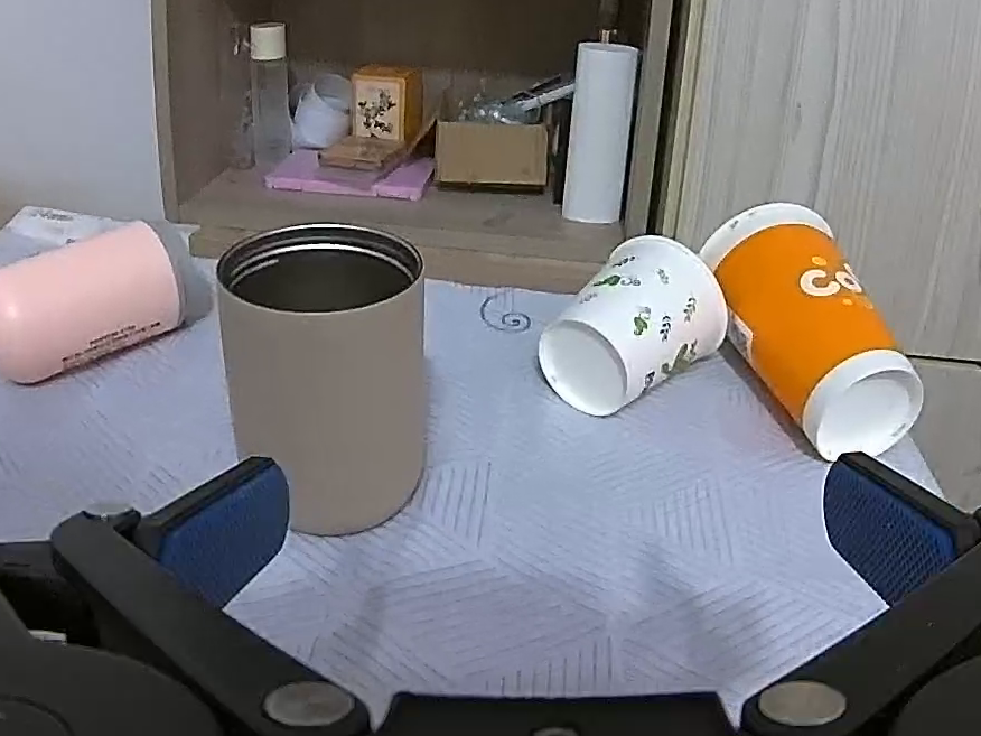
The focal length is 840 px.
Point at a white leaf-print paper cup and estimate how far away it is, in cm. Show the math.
Pixel: (637, 323)
Edge pixels: (542, 375), (711, 272)
Size in pixels = sqrt((711 - 542)^2 + (375 - 272)^2) = 198 px
Real size: about 9.9 cm
Depth = focal length * real size / size in pixels = 840 * 9.9 / 198 = 42.0 cm
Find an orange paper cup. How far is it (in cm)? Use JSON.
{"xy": [822, 334], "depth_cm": 37.9}
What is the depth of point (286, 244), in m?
0.31
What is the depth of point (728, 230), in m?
0.46
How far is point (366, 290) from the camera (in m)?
0.31
